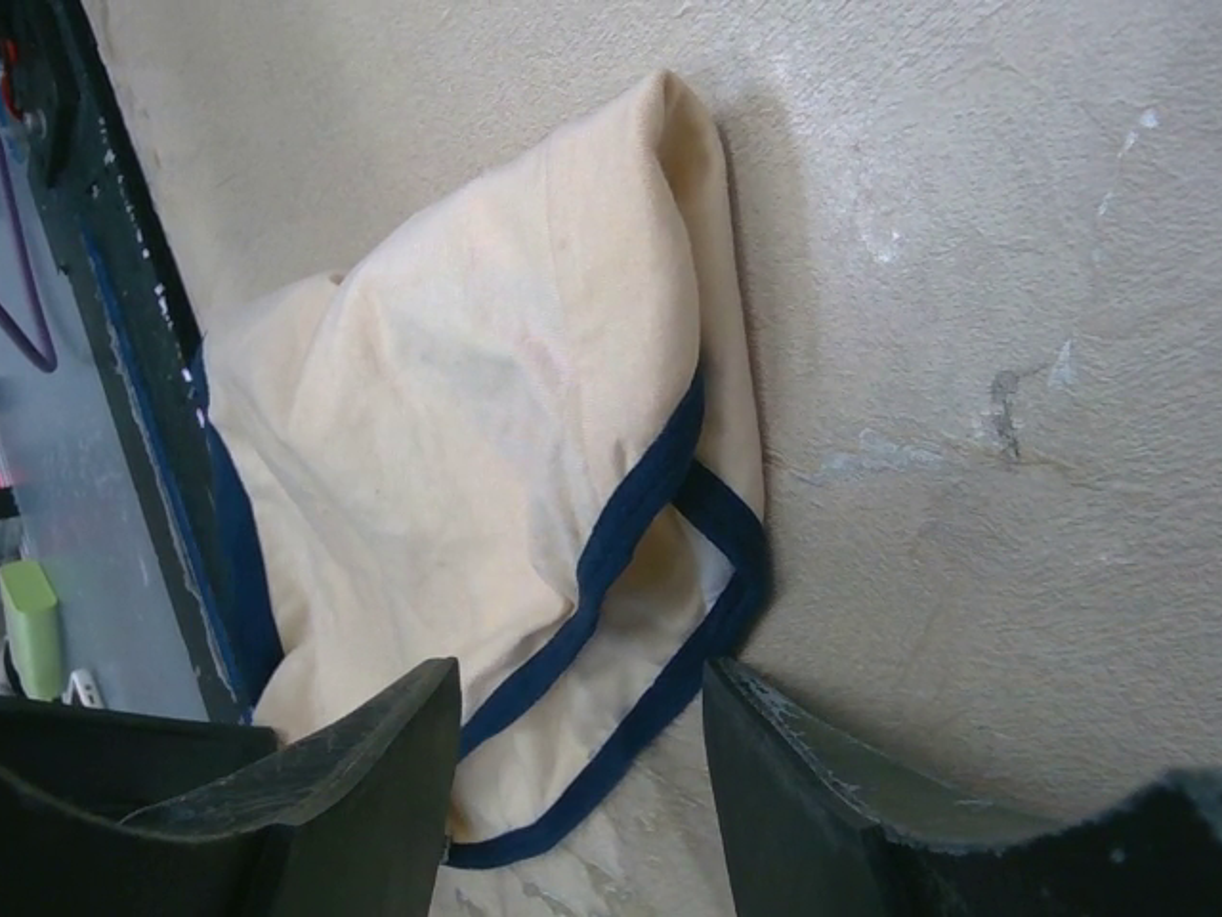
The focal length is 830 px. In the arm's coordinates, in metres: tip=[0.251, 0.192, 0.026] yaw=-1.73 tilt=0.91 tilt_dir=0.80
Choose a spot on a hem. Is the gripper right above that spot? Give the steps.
Hem: at (623, 516)
Going straight down, the gripper lands at: (647, 640)
Error right in the image ≈ 0.008 m, ignoring height (the point only appears left of the landing spot because of the viewpoint)
Error up in the image ≈ 0.030 m
Image right, in the arm's axes = (cos(yaw), sin(yaw)) = (cos(-1.73), sin(-1.73)) = (-0.159, -0.987)
Image up, in the arm's axes = (-sin(yaw), cos(yaw)) = (0.987, -0.159)
Move = error right × image right + error up × image up = 0.008 × (-0.159, -0.987) + 0.030 × (0.987, -0.159) = (0.028, -0.013) m
Goal = tip + move = (0.251, 0.192) + (0.028, -0.013) = (0.279, 0.179) m
Distance to move = √(0.028² + (-0.013)²) = 0.031 m
Lined up (within 0.02 m)? 0.031 ≥ 0.02, so no
